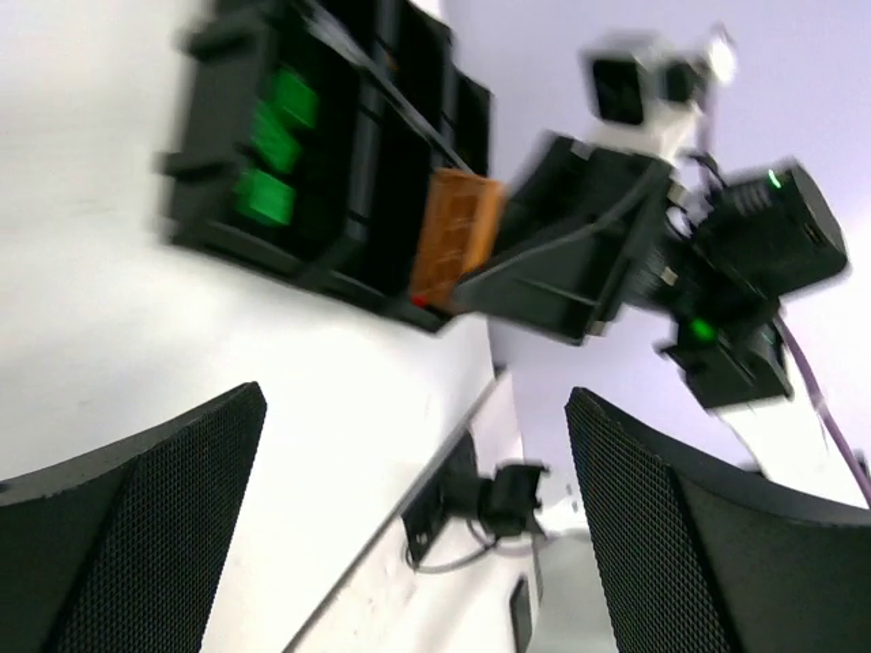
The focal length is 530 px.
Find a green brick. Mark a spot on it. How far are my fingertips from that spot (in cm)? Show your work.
Where the fingertips would meet: at (412, 393), depth: about 14.9 cm
Green brick: at (294, 98), depth: about 43.3 cm
Ahead = object depth - fingertip depth = 43.3 - 14.9 = 28.4 cm
Right of the fingertips: about -10.8 cm
Down from the fingertips: about -20.7 cm
Total distance = sqrt(ahead^2 + right^2 + down^2) = sqrt(28.4^2 + (-10.8)^2 + (-20.7)^2) = 36.8 cm
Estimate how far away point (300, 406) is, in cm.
47.7
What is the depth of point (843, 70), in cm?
58.4
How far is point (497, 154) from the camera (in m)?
0.786
